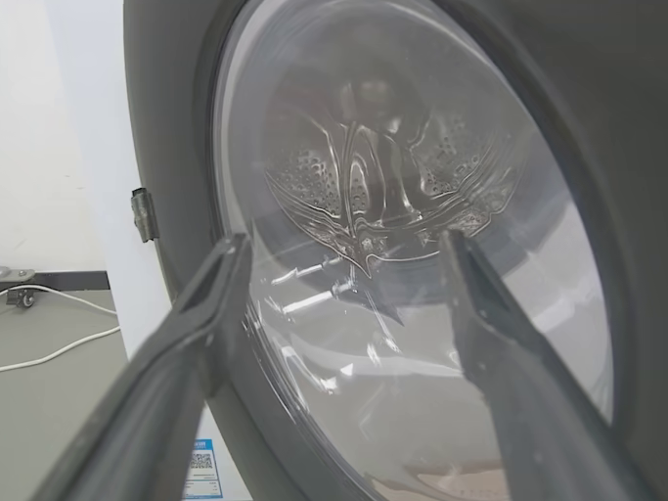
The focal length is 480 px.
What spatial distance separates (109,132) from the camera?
0.42 meters

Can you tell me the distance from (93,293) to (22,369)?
0.848ft

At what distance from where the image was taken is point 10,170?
1.05 m

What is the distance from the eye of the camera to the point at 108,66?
0.40 m

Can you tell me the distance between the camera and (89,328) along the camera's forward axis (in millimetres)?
1069

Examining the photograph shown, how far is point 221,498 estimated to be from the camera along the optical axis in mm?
654

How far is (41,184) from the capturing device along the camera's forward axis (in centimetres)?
106.4

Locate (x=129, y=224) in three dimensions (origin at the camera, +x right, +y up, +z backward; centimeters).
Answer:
(-19.3, 2.5, -46.2)

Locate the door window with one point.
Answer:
[407, 250]

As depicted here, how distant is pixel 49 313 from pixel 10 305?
11.8 cm

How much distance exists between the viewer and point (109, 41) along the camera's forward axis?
0.39 meters

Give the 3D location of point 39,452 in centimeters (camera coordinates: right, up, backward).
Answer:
(-46.3, -31.8, -78.5)

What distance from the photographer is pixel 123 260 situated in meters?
0.48
